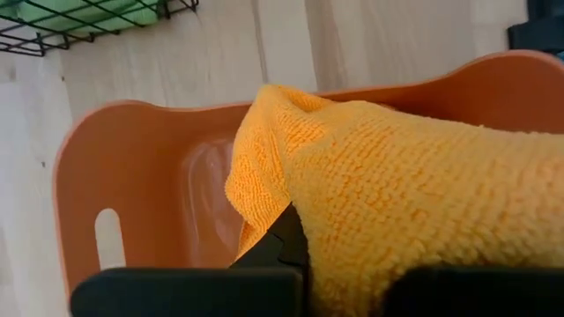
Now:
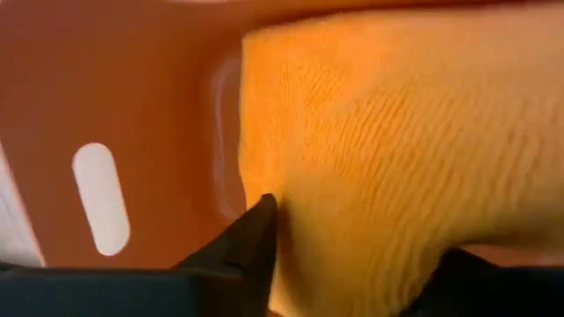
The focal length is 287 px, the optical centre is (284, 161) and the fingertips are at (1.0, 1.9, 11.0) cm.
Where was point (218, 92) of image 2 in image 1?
[189, 171]
